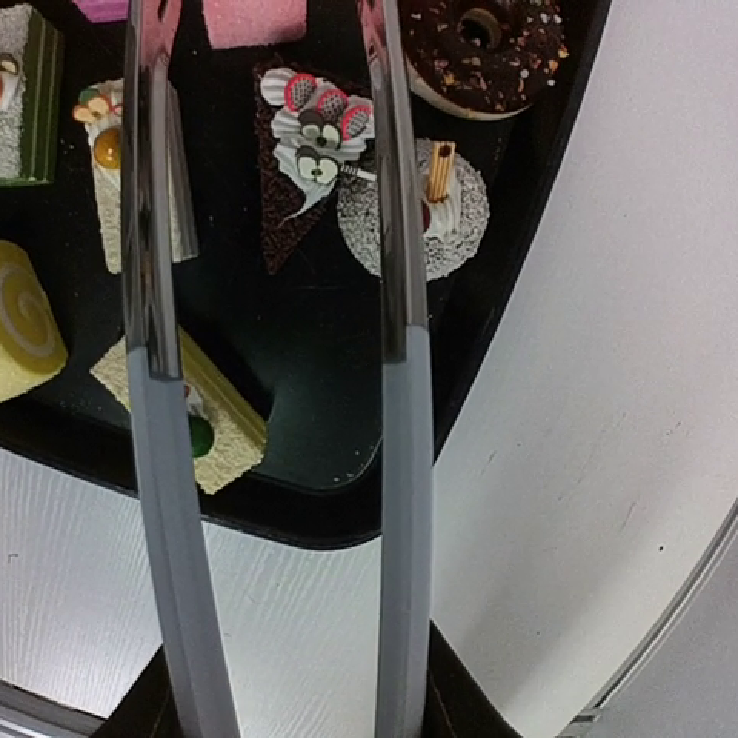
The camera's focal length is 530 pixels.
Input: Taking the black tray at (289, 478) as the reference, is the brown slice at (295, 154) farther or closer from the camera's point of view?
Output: Closer
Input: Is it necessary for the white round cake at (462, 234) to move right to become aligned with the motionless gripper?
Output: No
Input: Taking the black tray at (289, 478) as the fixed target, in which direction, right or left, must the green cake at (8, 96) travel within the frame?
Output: Right
